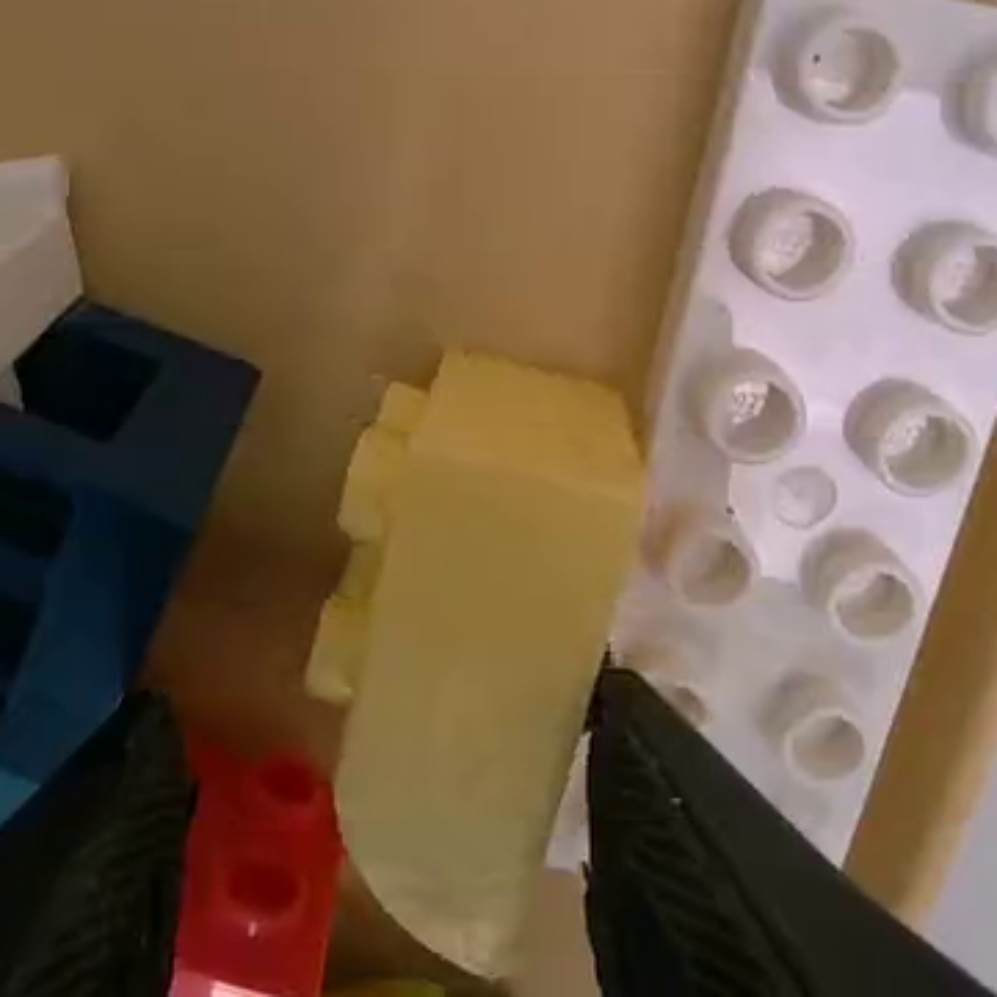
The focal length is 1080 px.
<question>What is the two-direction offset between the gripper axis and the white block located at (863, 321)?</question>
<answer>Jog 46 millimeters to the right and 29 millimeters up.</answer>
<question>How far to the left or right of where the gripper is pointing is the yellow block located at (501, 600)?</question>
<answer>Looks like 10 millimeters to the right.</answer>
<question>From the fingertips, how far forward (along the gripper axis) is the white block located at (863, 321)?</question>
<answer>Roughly 24 millimeters.</answer>
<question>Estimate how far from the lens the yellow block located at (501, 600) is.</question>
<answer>Its depth is about 91 millimeters.</answer>
